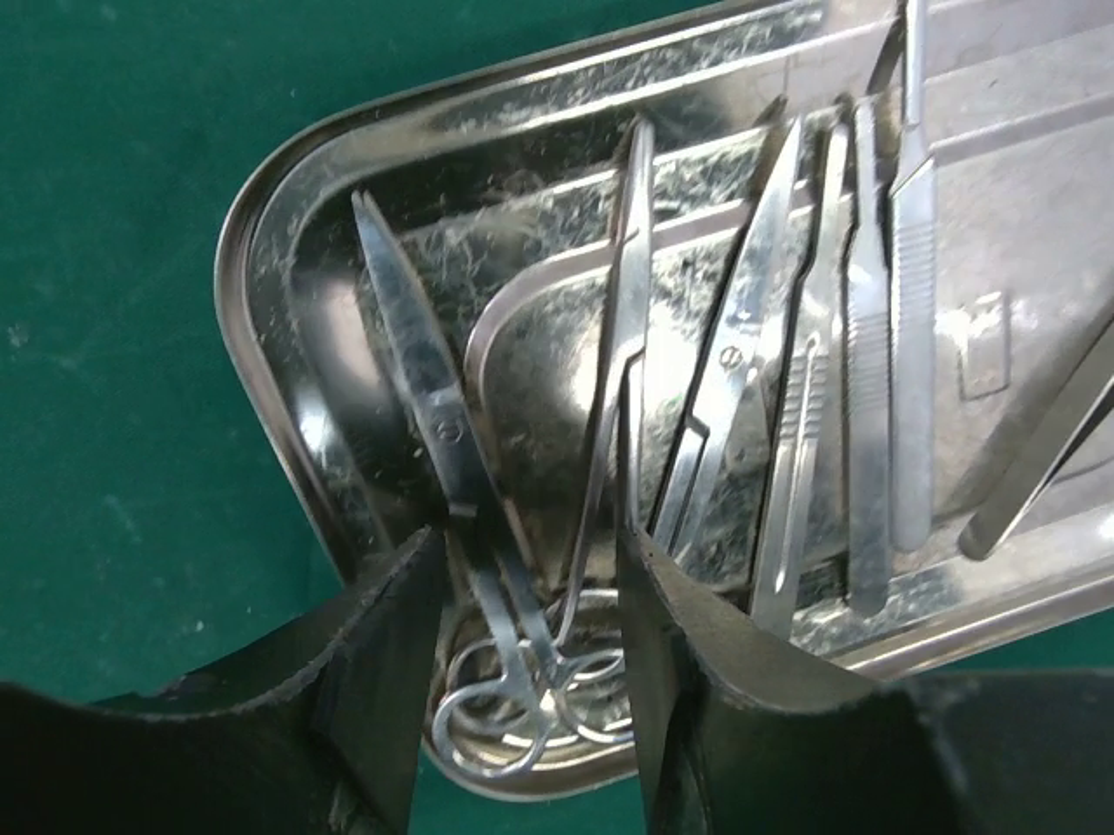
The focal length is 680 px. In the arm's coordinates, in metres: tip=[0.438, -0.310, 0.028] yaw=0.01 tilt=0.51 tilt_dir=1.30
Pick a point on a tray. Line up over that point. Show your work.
Tray: pixel (244, 260)
Where the gripper would land: (528, 525)
Gap right in the image: about -0.051 m
Gap up in the image: about 0.059 m
Image right, in the arm's axes = (cos(yaw), sin(yaw)) = (cos(0.01), sin(0.01)) = (1.000, 0.010)
Image up, in the arm's axes = (-sin(yaw), cos(yaw)) = (-0.010, 1.000)
Move = gap right * image right + gap up * image up = -0.051 * (1.000, 0.010) + 0.059 * (-0.010, 1.000) = (-0.052, 0.058) m
New position = tip + move = (0.438, -0.310) + (-0.052, 0.058) = (0.386, -0.252) m
Distance to move = sqrt((-0.052)^2 + 0.058^2) = 0.078 m
Lined up before the move (within 0.02 m)? 0.078 >= 0.02, so no
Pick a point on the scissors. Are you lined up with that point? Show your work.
Scissors: pixel (456, 444)
Where the gripper would land: (528, 525)
Gap right in the image: about -0.015 m
Gap up in the image: about 0.020 m
Image right, in the arm's axes = (cos(yaw), sin(yaw)) = (cos(0.01), sin(0.01)) = (1.000, 0.010)
Image up, in the arm's axes = (-sin(yaw), cos(yaw)) = (-0.010, 1.000)
Move = gap right * image right + gap up * image up = -0.015 * (1.000, 0.010) + 0.020 * (-0.010, 1.000) = (-0.015, 0.020) m
New position = tip + move = (0.438, -0.310) + (-0.015, 0.020) = (0.423, -0.290) m
Distance to move = sqrt((-0.015)^2 + 0.020^2) = 0.025 m
Lined up (within 0.02 m)? 0.025 >= 0.02, so no
